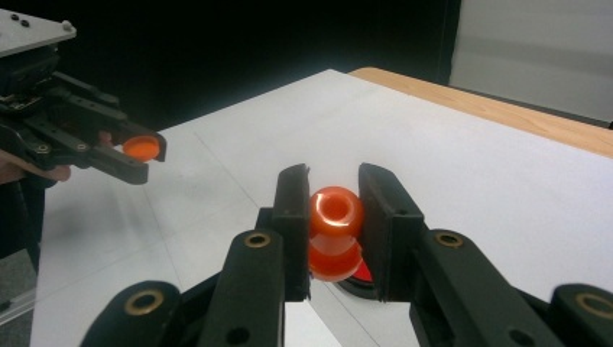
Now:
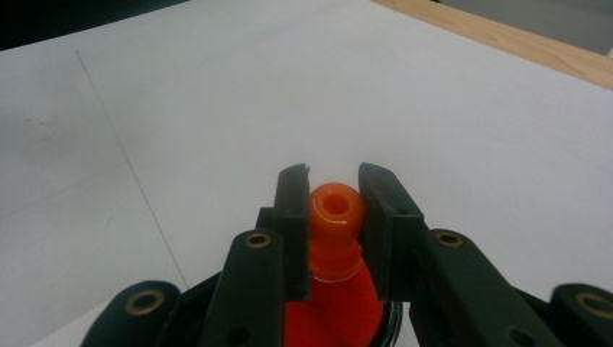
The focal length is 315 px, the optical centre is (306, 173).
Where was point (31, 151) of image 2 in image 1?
[187, 193]
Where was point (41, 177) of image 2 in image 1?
[199, 207]
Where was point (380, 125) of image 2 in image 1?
[403, 169]
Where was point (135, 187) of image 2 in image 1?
[257, 210]
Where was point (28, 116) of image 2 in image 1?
[178, 174]
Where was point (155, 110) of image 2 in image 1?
[257, 167]
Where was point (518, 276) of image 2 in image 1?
[488, 245]
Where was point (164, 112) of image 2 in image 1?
[263, 168]
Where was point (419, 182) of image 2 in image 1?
[430, 201]
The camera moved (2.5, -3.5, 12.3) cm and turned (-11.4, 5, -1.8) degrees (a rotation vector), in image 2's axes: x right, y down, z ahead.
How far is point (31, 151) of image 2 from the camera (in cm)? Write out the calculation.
Same point in image 1: (187, 193)
Lens distortion: small
Corrected for the turn = (187, 193) rotated by (11.4, -5, 1.8) degrees = (154, 125)
Shift in x = 154 - 31 = 123 px
Pixels from centre = 154 - 306 = -152 px
Depth = (focal length * move right - pixels from centre * move ahead) / shift = (315 * 2.5 - (-152) * 12.3) / 123 = (787.5 - (-1869.6)) / 123 = 2657.1 / 123 = 21.6 cm
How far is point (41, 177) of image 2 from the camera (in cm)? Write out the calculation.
Same point in image 1: (199, 207)
Lens distortion: small
Corrected for the turn = (199, 207) rotated by (11.4, -5, 1.8) degrees = (167, 140)
Shift in x = 167 - 41 = 126 px
Pixels from centre = 167 - 306 = -139 px
Depth = (focal length * move right - pixels from centre * move ahead) / shift = (315 * 2.5 - (-139) * 12.3) / 126 = (787.5 - (-1709.7)) / 126 = 2497.2 / 126 = 19.8 cm
